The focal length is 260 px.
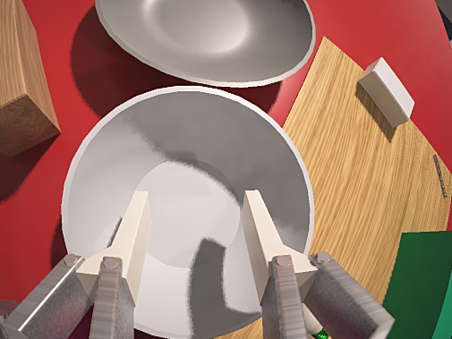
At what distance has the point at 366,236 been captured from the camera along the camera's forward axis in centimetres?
18.3

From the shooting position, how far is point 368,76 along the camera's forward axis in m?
0.200

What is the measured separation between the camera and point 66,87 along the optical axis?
0.137 metres

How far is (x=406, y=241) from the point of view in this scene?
0.621ft

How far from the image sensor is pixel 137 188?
0.443ft

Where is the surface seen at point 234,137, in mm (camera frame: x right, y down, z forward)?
(5, -18, 141)

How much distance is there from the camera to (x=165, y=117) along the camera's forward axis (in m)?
0.127

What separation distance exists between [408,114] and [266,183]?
172 millimetres

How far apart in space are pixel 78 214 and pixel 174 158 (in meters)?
0.063

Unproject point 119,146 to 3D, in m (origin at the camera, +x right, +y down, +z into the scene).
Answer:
(-0.053, -0.011, 0.119)

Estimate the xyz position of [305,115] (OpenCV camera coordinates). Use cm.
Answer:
(6.1, -4.0, 18.4)

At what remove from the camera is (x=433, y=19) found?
38.1 centimetres

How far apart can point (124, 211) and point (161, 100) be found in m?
0.062

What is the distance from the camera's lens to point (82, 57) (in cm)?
14.4

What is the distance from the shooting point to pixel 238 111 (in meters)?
0.129
